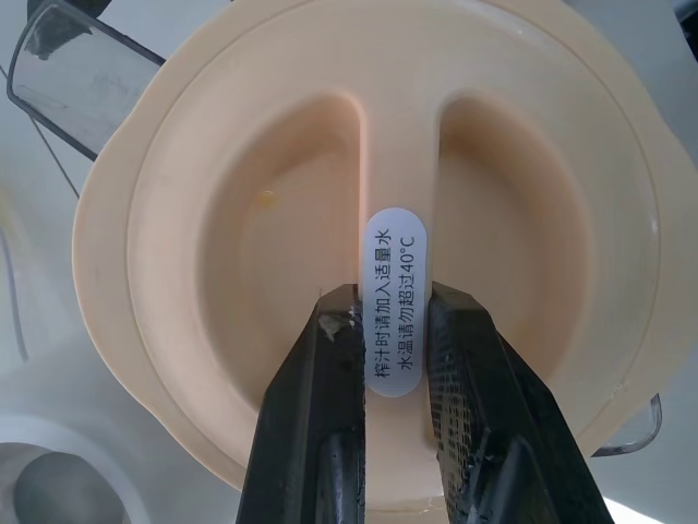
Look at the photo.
From the camera, how far is point (353,355) (centimetres)? Round it. Number only.

7

Quick one: depth of point (322,323) (centimetres)? Round it. Number only.

8

What's the 3D distance point (322,323) to point (543,247) (centimetres)? Round it. Number only.

6

point (543,247) further than 20 centimeters from cam
Answer yes or no.

No.

Find the distance between point (224,165) and the camera. Give it in centimetres. Round it. Number only.

9

Guess how far point (635,254) is from the lens. Give it in centimetres. Round it. Number only.

10

Give an estimate of the distance between point (359,76) and point (353,355). Give it in centimetres. Round it. Number only.

6

